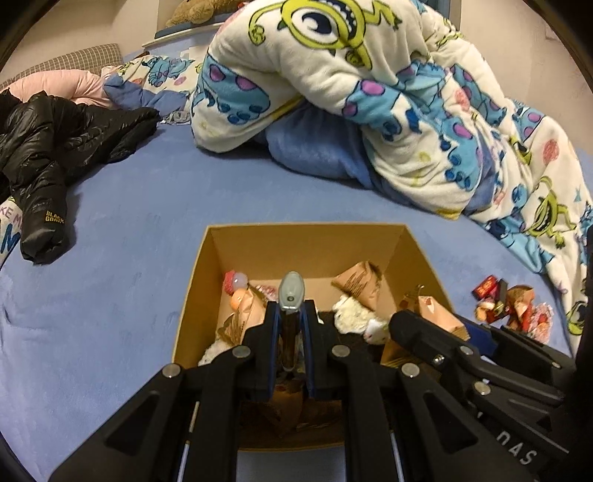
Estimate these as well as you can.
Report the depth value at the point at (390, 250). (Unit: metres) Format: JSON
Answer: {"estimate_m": 0.230}
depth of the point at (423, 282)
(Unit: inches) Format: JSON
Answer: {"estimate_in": 7.0}
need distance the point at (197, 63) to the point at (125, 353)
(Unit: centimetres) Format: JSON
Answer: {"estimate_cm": 110.0}
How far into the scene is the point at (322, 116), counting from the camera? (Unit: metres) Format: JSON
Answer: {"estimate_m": 0.364}
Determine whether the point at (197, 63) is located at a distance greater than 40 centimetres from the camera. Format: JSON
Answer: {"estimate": true}
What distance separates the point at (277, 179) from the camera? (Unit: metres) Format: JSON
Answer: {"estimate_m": 0.424}
